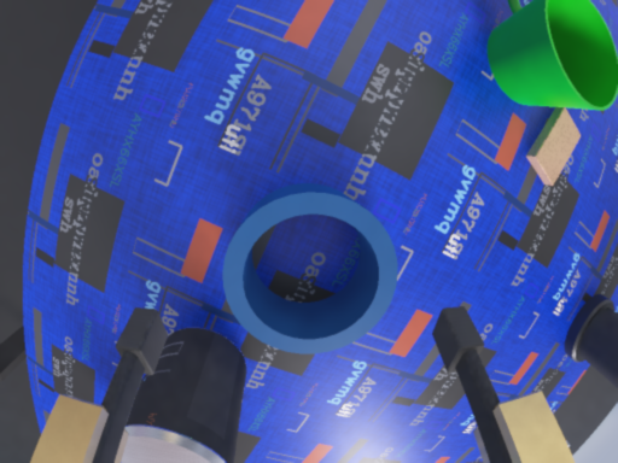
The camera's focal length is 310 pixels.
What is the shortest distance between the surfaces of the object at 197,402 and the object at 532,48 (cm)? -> approx. 28.3 centimetres
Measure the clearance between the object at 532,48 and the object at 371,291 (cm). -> approx. 14.5 centimetres
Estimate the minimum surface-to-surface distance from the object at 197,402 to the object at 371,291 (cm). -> approx. 4.2 centimetres
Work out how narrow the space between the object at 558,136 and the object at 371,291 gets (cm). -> approx. 14.8 centimetres
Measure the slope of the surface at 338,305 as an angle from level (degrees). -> approx. 90°
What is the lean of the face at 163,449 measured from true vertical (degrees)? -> approx. 90°
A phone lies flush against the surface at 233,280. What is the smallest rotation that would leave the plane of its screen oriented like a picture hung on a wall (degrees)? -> approx. 90°
